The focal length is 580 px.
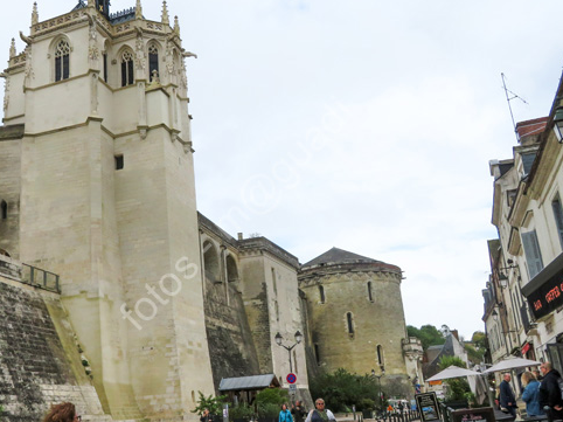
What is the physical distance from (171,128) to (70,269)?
331 inches

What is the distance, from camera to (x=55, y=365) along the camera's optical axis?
19.2m

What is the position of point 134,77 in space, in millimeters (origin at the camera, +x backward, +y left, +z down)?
(-28013, 7220, -6527)

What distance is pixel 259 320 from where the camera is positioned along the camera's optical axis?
129 feet

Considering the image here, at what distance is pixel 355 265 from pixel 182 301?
1103 inches

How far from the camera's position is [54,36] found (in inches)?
1092

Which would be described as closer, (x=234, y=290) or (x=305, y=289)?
(x=234, y=290)

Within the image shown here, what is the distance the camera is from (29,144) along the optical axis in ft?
85.6

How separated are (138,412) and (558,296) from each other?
19526 mm

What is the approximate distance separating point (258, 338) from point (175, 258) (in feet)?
50.6

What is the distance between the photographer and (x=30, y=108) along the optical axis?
2674 cm

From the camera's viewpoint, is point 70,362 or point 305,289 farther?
point 305,289

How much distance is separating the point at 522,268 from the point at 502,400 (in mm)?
7261

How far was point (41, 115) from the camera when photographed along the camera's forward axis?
26534 mm

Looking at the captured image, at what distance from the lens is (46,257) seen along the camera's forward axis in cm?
2394

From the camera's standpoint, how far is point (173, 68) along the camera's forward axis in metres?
29.7

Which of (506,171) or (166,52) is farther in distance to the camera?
(166,52)

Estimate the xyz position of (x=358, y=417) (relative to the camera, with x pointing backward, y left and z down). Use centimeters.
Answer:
(-3267, -428, 1170)

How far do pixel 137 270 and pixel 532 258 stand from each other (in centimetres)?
1584

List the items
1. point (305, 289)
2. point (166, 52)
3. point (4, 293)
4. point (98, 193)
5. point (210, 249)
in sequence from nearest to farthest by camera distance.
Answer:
1. point (4, 293)
2. point (98, 193)
3. point (166, 52)
4. point (210, 249)
5. point (305, 289)

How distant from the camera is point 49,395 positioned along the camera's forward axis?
17.6 metres

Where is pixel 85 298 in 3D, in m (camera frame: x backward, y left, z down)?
(-22.86, 7.98, 3.57)

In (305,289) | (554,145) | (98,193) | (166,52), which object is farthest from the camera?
(305,289)
